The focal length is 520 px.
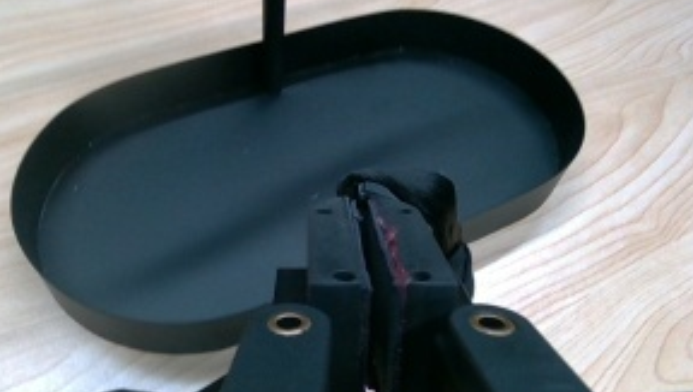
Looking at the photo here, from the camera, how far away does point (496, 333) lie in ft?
0.232

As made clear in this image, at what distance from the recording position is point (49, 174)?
0.248 metres

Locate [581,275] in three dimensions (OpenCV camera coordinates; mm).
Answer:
(114, 39, 261)

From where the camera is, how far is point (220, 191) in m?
0.265

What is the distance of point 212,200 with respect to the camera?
260mm

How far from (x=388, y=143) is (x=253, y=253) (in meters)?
0.105

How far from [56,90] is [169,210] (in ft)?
0.401

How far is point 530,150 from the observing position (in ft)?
1.021

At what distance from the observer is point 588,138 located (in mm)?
327

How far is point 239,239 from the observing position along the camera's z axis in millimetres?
248

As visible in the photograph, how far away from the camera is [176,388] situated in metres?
0.201

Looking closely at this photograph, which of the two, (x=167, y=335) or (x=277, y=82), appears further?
(x=277, y=82)

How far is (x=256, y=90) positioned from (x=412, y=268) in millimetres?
252

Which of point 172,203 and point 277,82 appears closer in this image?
point 172,203

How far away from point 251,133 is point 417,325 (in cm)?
23.0

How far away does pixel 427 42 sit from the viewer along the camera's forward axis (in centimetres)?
35.1

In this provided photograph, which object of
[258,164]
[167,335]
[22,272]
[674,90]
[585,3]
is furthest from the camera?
[585,3]

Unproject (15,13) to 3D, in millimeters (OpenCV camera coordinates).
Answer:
(-228, -126, 346)

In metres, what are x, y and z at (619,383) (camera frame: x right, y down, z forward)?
(0.116, 0.080, 0.227)

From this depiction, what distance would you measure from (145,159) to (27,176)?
0.192 ft

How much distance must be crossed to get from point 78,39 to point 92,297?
199 millimetres

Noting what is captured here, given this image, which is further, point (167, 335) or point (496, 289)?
point (496, 289)

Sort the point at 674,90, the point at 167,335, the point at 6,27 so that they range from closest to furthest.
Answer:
the point at 167,335 → the point at 6,27 → the point at 674,90
